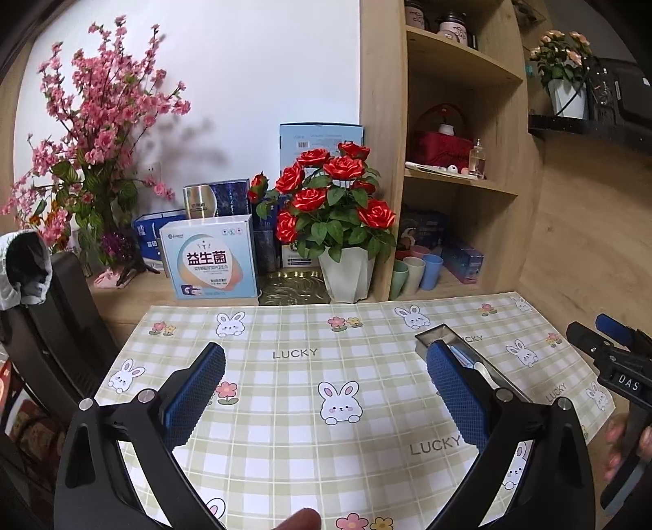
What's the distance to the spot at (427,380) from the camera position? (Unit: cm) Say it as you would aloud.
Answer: forty-three centimetres
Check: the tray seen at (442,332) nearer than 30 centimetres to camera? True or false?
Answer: false
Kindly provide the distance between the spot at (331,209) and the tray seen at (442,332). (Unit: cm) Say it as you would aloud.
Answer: thirty-seven centimetres
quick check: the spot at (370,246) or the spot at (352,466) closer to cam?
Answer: the spot at (352,466)
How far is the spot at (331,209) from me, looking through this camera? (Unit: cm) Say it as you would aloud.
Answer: fifty-two centimetres
